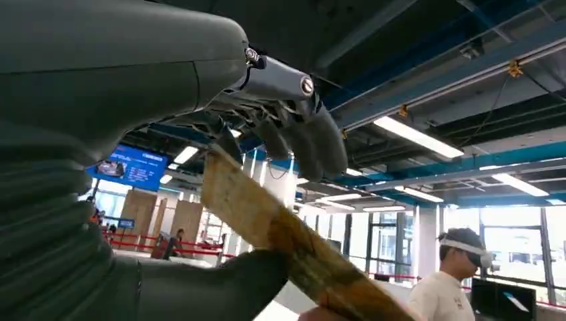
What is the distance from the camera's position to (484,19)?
1.632 metres

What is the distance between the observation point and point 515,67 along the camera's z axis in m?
1.572
